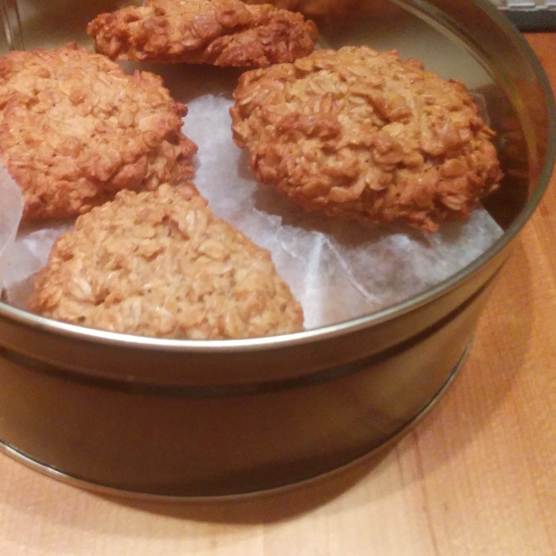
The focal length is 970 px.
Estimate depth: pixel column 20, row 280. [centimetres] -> 30
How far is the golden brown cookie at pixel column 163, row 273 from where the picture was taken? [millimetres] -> 263
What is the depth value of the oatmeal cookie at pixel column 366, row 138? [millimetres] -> 292
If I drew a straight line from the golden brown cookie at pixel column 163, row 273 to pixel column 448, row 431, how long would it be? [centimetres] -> 10
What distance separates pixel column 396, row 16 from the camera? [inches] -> 13
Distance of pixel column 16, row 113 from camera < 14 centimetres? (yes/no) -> no
